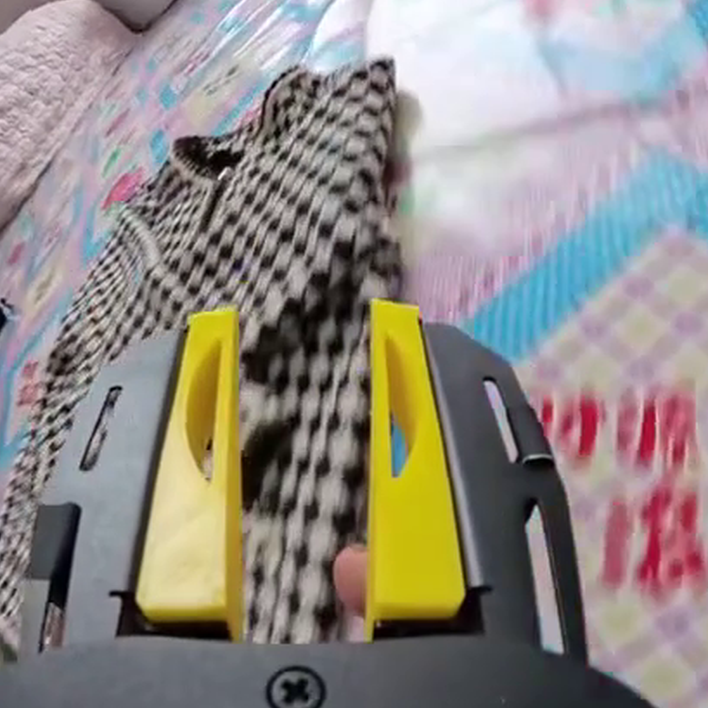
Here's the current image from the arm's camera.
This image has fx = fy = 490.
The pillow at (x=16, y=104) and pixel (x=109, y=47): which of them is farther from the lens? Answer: pixel (x=109, y=47)
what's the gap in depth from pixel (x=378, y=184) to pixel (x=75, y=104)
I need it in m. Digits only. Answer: 1.37
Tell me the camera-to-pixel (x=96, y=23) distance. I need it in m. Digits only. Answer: 1.72
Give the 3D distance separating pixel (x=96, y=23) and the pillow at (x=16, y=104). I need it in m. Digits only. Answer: 0.56
